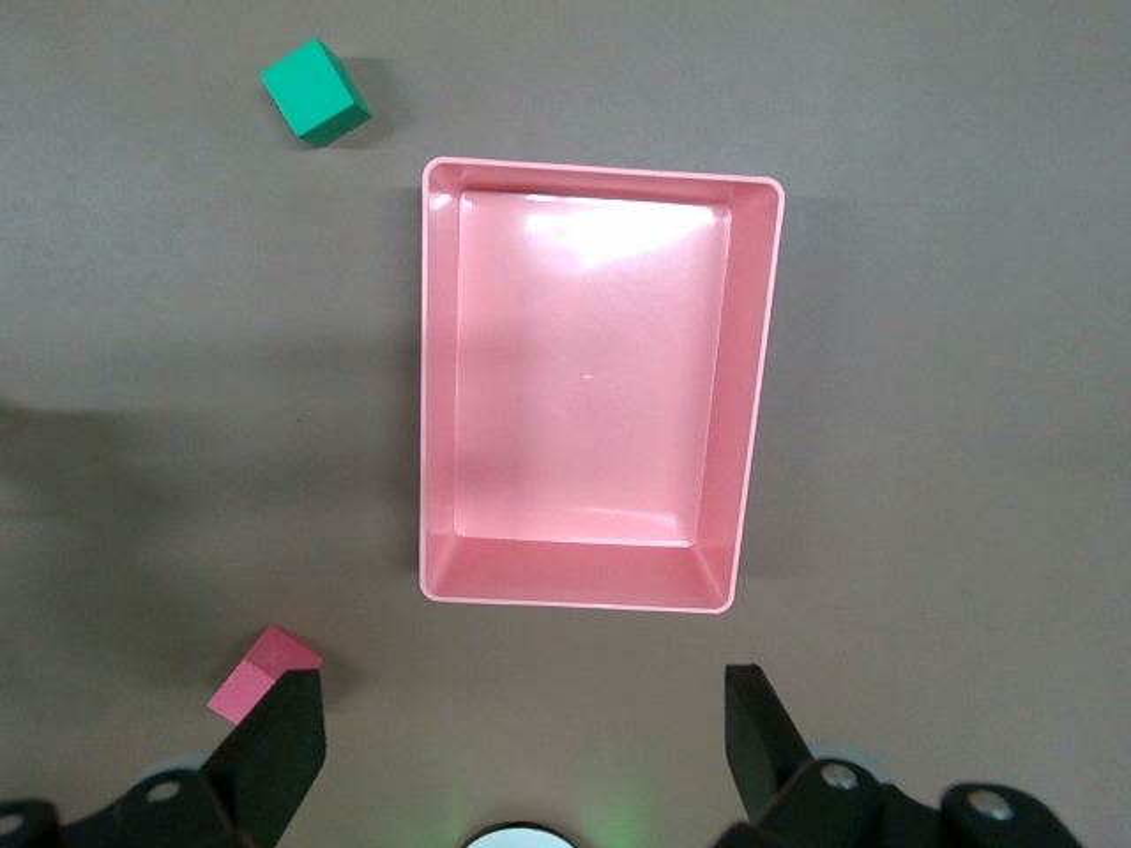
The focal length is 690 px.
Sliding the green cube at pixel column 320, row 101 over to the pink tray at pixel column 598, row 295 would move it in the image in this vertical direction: down.
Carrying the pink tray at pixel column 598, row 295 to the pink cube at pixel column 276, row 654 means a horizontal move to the left in the frame.
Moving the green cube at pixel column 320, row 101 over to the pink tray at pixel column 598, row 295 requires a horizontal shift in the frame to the right.
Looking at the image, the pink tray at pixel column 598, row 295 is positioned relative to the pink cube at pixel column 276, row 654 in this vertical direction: up.
